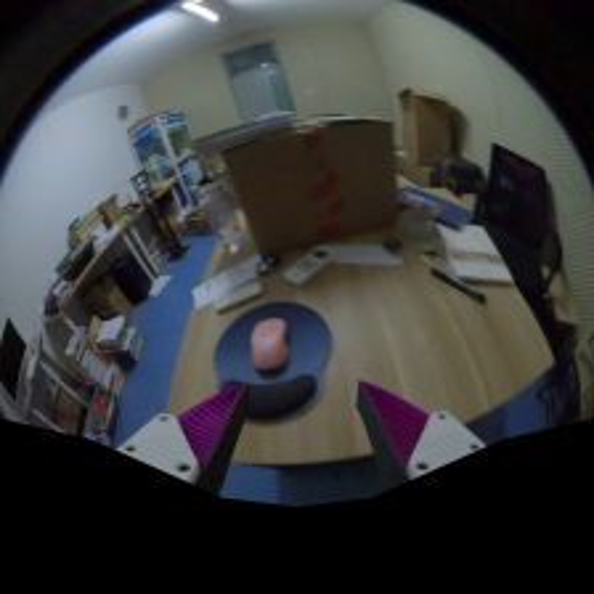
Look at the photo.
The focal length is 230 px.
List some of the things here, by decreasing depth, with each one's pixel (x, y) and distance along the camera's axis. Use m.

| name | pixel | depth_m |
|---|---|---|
| cardboard box | [420, 176] | 1.798 |
| cardboard box | [112, 213] | 1.745 |
| white paper sheet | [202, 295] | 0.587 |
| clear plastic bottle | [216, 202] | 0.579 |
| white paper sheet | [340, 253] | 0.578 |
| white remote control | [316, 258] | 0.553 |
| white remote control | [253, 287] | 0.538 |
| cardboard box | [322, 181] | 0.498 |
| white notebook | [470, 255] | 0.445 |
| dark blue mouse pad | [308, 335] | 0.423 |
| black pen | [449, 279] | 0.421 |
| pink computer mouse | [269, 338] | 0.393 |

